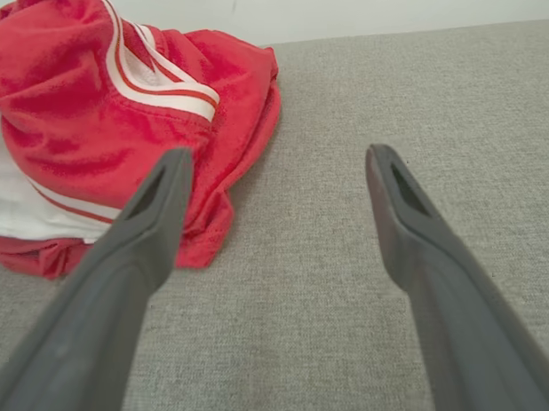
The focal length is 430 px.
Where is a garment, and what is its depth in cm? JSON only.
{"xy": [50, 112], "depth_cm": 19.1}
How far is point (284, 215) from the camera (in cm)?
23.5
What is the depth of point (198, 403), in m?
0.167
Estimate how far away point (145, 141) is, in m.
0.210
